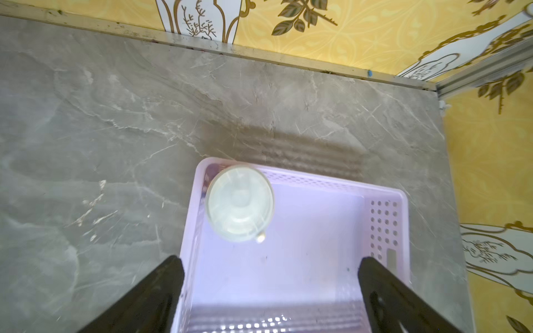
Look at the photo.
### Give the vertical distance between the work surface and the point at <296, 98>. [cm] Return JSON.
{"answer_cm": 0.0}

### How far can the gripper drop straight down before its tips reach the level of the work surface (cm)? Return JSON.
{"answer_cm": 22.3}

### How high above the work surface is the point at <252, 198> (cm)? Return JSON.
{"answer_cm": 14.5}

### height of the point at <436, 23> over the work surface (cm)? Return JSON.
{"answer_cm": 12.1}

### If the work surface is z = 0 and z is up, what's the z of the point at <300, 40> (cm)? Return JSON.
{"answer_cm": 2.4}

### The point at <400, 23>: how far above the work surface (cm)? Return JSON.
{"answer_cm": 10.4}

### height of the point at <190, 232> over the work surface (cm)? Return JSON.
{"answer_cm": 8.1}

